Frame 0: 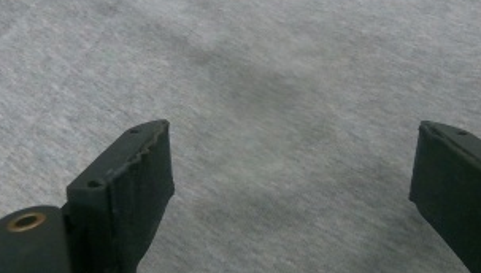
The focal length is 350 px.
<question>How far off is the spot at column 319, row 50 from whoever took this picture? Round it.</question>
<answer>14 centimetres.</answer>
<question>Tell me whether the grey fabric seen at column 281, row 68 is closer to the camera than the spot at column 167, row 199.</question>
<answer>No.</answer>
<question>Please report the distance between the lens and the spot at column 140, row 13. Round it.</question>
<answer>16 centimetres.</answer>
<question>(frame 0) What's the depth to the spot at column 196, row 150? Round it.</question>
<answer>13 centimetres.</answer>
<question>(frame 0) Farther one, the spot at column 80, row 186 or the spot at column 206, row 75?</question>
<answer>The spot at column 206, row 75.</answer>
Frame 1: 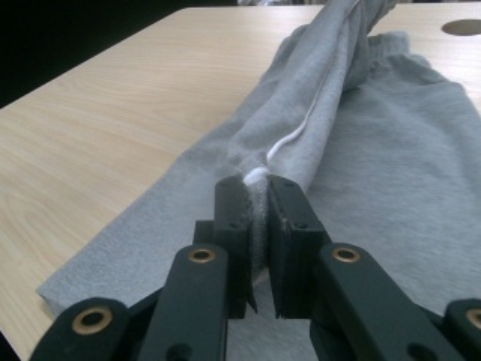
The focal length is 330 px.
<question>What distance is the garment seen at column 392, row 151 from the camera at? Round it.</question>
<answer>26 centimetres.</answer>
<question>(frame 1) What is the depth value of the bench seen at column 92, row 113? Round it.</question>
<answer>40 centimetres.</answer>
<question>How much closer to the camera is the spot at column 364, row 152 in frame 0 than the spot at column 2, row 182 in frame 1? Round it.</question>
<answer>21 centimetres.</answer>
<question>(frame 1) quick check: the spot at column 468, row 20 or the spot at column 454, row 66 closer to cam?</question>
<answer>The spot at column 454, row 66.</answer>
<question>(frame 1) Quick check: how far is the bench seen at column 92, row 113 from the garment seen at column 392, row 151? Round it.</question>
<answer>34 centimetres.</answer>
